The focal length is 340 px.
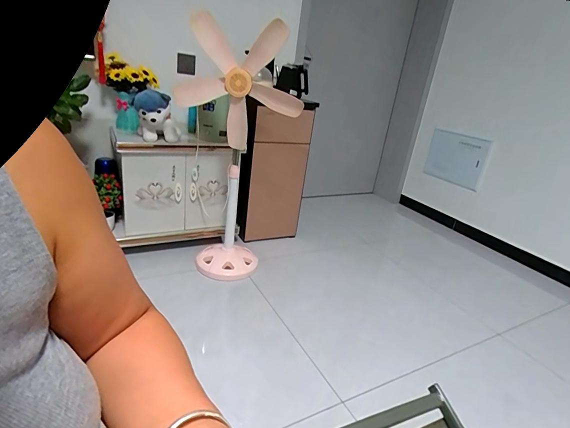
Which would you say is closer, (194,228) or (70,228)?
(70,228)

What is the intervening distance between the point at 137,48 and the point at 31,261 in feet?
4.731

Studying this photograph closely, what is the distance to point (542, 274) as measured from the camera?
6.347 ft

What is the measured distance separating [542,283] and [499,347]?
31.68 inches

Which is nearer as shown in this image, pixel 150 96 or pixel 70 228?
pixel 70 228

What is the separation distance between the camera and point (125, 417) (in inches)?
10.98

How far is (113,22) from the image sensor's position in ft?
4.510

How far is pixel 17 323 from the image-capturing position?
21.8cm

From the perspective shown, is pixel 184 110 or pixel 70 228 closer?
pixel 70 228

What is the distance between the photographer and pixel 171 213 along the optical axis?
4.948ft

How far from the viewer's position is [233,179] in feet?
4.672

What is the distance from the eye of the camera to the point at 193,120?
1.550 meters

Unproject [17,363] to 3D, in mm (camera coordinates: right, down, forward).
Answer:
(-169, 94, 218)

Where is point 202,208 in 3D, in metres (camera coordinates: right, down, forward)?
(-0.377, -0.026, 1.569)

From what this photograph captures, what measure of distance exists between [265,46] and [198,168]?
0.574 m

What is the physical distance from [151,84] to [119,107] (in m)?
0.166

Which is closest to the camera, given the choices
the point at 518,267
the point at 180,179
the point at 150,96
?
the point at 150,96

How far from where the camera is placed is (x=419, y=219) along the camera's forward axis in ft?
8.010

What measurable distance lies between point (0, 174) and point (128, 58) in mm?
1414

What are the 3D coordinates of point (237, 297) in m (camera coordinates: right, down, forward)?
(-0.206, 0.365, 1.501)

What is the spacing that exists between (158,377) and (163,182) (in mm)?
1268

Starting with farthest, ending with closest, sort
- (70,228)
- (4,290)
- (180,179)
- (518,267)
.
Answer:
(518,267) > (180,179) > (70,228) > (4,290)

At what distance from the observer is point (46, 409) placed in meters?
0.216
